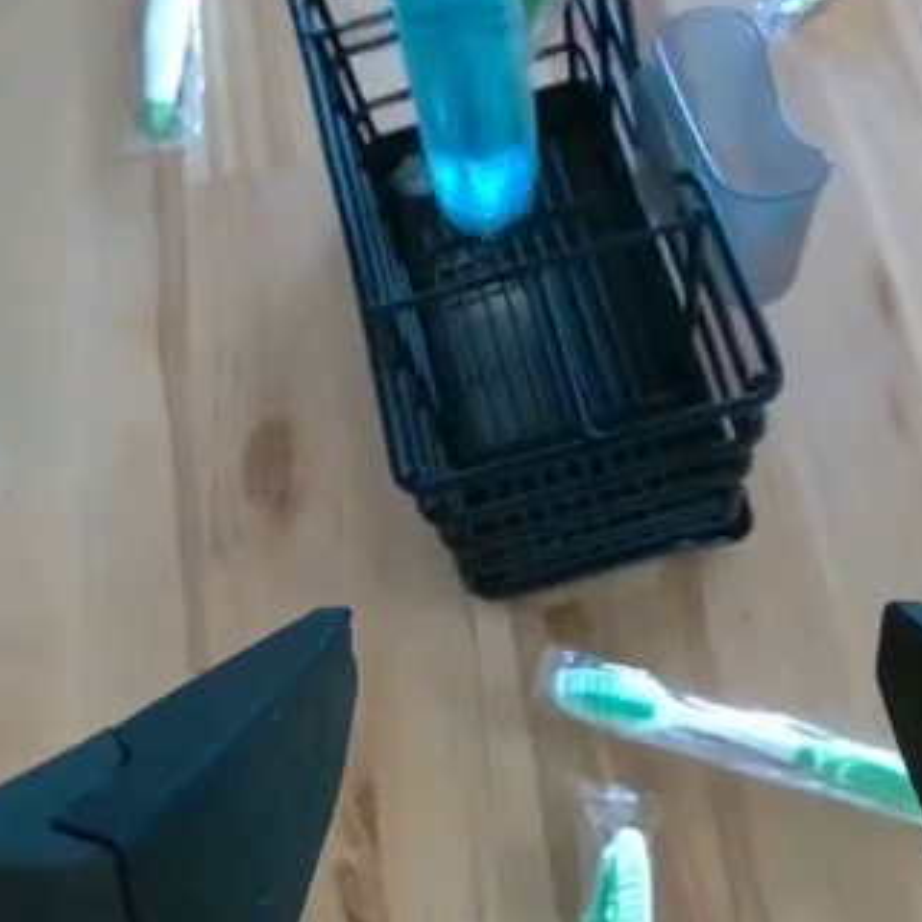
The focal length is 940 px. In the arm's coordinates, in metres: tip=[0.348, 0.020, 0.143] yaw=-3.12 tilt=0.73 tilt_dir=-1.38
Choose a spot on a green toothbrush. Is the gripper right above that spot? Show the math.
Green toothbrush: at (606, 695)
Spot straight below the gripper: (668, 746)
Offset right in the picture ≈ -0.015 m
Offset up in the picture ≈ 0.012 m
Picture right, in the arm's axes = (cos(yaw), sin(yaw)) = (cos(-3.12), sin(-3.12)) = (-1.000, -0.022)
Picture up, in the arm's axes = (-sin(yaw), cos(yaw)) = (0.022, -1.000)
Move = offset right × picture right + offset up × picture up = -0.015 × (-1.000, -0.022) + 0.012 × (0.022, -1.000) = (0.015, -0.012) m
Goal = tip + move = (0.348, 0.020) + (0.015, -0.012) = (0.363, 0.008) m
Distance to move = √(0.015² + (-0.012)²) = 0.019 m
Lined up (within 0.02 m)? 0.019 < 0.02, so yes
